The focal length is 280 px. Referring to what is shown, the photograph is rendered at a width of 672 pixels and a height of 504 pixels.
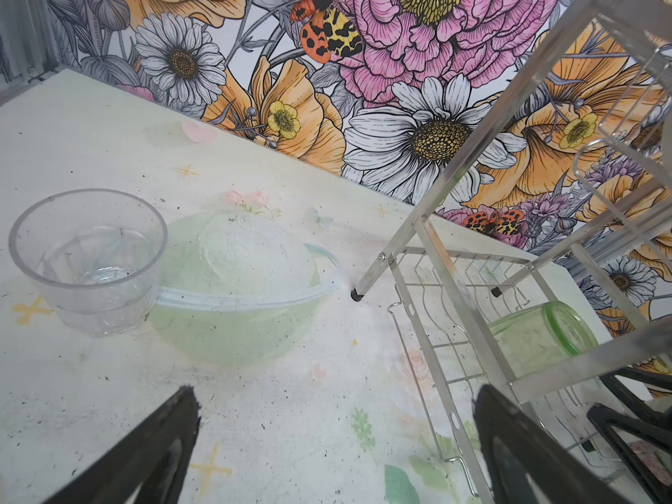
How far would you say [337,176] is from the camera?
577mm

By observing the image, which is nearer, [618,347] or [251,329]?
[618,347]

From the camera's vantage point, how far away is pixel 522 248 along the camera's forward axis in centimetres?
74.3

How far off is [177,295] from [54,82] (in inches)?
13.84

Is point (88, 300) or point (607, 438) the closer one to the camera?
point (88, 300)

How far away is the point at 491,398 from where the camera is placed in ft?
0.294

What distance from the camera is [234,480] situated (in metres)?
0.223

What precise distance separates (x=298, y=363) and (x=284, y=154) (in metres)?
0.382

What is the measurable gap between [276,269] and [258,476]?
192 mm

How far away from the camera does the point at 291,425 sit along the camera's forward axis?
0.261m

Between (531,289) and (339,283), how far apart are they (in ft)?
1.531

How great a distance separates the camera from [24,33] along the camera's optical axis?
0.381 metres

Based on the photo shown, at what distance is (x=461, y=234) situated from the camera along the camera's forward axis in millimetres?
612

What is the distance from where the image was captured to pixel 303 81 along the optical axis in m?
0.452

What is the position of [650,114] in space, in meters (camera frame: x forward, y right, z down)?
(0.493, 0.561, -0.228)

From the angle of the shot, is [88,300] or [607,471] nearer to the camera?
[88,300]

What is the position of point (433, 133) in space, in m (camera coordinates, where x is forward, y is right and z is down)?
(0.515, 0.179, -0.205)
